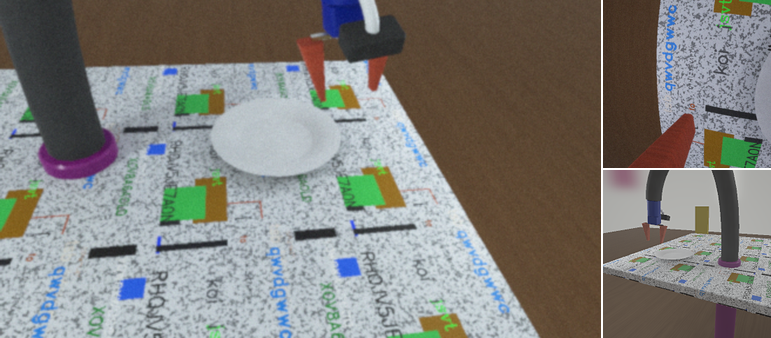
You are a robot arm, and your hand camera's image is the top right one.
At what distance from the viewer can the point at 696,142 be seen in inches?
8.45

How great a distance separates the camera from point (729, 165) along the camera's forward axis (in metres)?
0.207

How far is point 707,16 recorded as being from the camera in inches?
6.05

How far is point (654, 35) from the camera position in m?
0.898

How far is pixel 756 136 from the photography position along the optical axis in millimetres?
174

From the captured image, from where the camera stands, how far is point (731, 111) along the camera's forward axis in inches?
6.94

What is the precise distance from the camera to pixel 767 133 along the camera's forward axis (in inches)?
5.98
